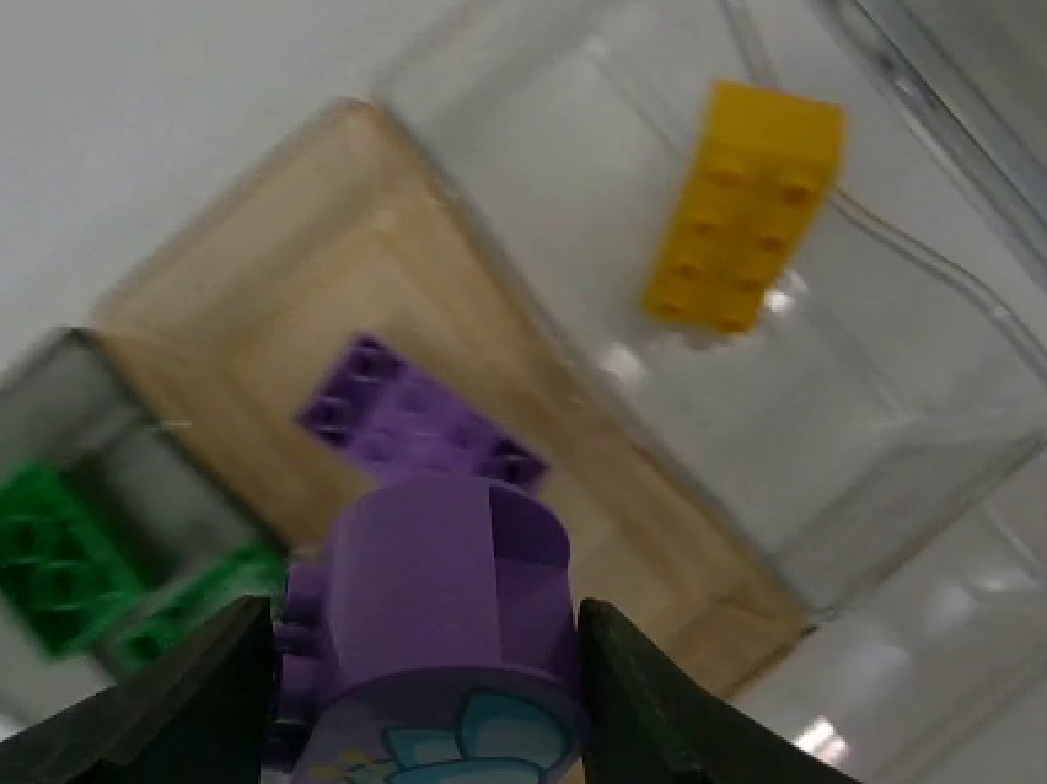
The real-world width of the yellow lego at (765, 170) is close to 3.0 cm.
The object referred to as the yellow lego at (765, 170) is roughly 6.2 cm long.
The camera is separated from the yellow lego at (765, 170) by 21.6 cm.
